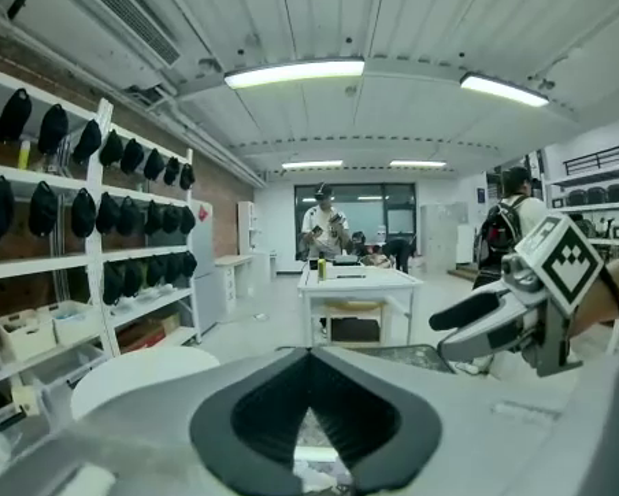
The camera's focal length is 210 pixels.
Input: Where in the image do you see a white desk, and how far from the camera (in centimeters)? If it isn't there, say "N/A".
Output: x=358, y=282, 131 centimetres
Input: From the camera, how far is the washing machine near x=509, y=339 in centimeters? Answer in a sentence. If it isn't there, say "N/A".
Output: N/A
